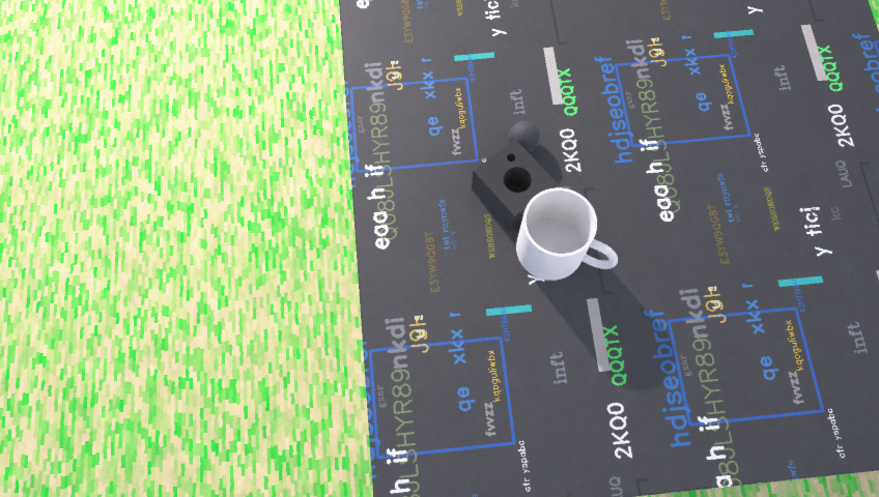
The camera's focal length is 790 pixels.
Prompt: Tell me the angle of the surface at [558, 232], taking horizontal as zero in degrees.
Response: 0 degrees.

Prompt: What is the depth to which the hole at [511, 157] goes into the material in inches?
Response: 0.7 inches.

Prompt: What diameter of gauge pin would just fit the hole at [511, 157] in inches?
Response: 0.4 inches.

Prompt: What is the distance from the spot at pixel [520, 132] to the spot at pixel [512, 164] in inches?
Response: 2.2 inches.

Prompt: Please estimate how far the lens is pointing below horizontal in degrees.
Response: 70 degrees.

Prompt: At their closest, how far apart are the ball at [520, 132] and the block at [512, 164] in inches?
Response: 0.2 inches.

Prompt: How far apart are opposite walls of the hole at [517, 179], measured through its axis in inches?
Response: 1.3 inches.

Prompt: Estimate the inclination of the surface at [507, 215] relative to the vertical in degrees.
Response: 1 degree.

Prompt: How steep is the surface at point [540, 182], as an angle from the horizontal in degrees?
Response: 0 degrees.

